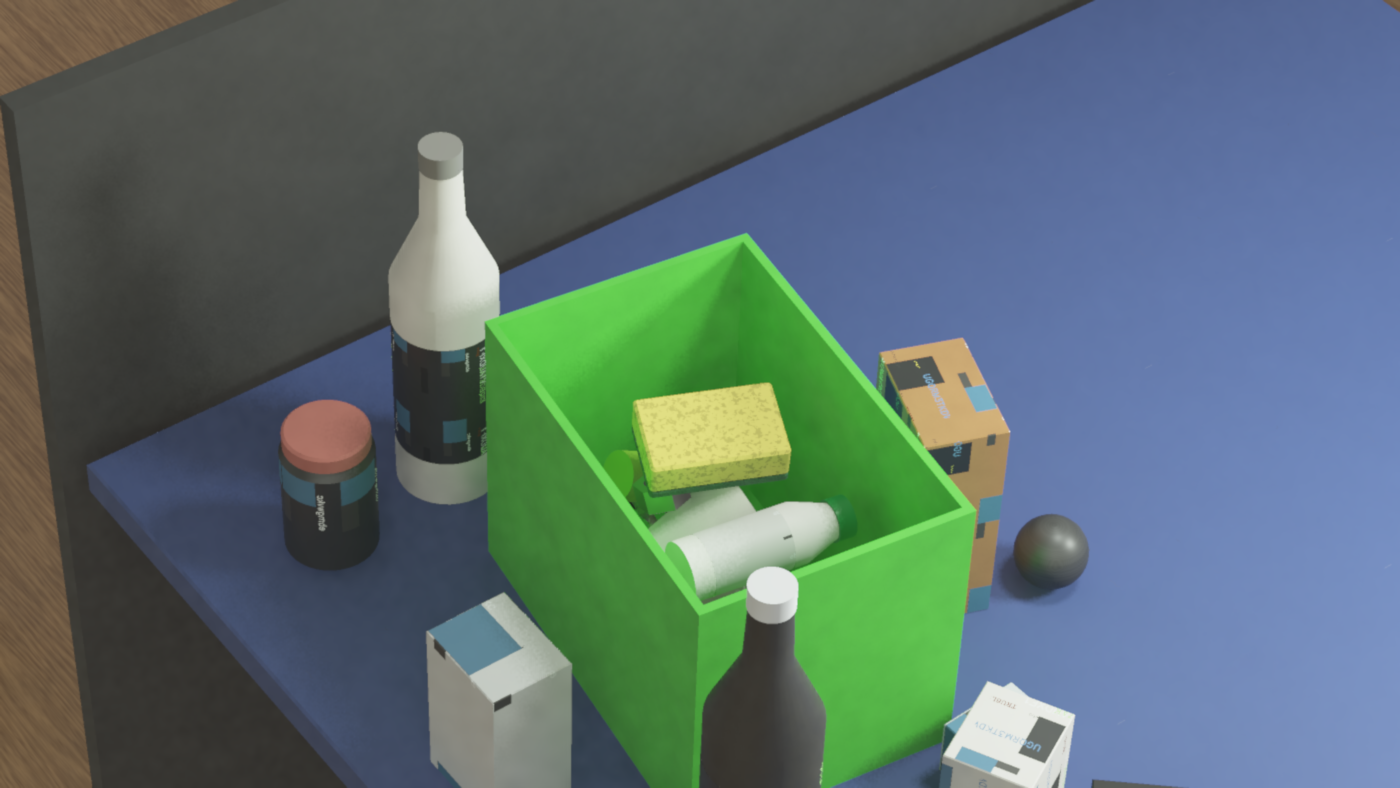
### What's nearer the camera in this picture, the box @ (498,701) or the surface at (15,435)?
The box @ (498,701)

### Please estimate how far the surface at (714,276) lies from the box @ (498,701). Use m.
0.37 m

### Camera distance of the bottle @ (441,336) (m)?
2.46 m

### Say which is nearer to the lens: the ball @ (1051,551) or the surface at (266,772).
The ball @ (1051,551)

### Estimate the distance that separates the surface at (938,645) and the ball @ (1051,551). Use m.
0.18 m

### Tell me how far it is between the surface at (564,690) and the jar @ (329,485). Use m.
0.26 m

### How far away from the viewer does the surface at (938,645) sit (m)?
2.34 m

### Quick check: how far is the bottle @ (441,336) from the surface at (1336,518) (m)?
0.66 m

